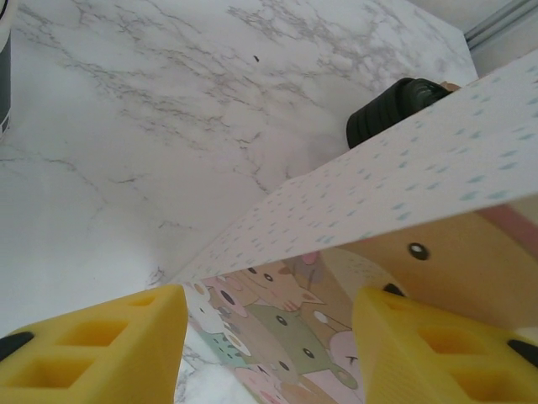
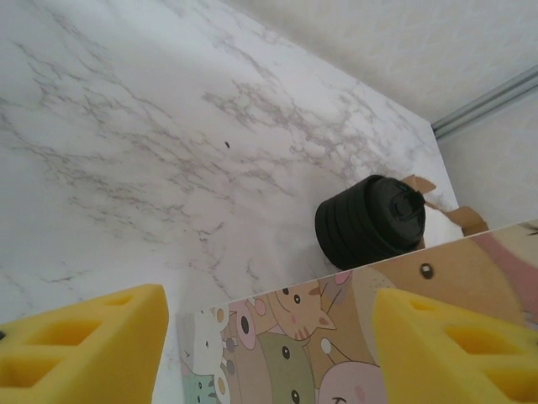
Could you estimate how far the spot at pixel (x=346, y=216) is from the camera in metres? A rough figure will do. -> roughly 0.33 m
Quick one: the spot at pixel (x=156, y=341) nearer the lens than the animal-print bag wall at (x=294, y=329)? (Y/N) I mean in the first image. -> Y
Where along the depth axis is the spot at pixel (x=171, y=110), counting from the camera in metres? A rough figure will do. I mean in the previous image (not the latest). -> roughly 0.27 m
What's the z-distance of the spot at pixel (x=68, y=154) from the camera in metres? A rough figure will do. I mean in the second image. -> roughly 0.24 m
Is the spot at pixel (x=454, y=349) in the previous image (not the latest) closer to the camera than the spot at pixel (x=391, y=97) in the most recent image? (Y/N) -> Y
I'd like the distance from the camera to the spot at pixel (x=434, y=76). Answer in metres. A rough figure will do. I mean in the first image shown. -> roughly 0.54 m
